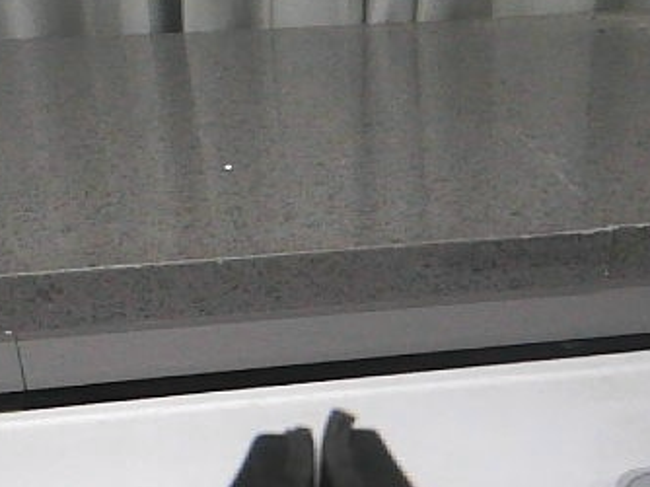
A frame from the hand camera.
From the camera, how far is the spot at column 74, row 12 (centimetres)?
110.7cm
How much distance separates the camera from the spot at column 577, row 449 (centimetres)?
54.8cm
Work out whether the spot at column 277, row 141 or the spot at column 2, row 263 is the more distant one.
the spot at column 277, row 141
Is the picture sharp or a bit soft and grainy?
It is a bit soft and grainy, with muted colours.
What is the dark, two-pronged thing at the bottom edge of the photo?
It looks like the tips of the gripper's own fingers.
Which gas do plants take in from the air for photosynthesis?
Carbon dioxide
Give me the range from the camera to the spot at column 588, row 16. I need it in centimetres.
117.0cm
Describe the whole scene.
A speckled grey stone-like surface fills most of the view, with pale hanging folds that look like a curtain behind it. In front of it is a smooth white surface, with a dark gap between the two. The dark tips of a gripper poke up at the bottom.
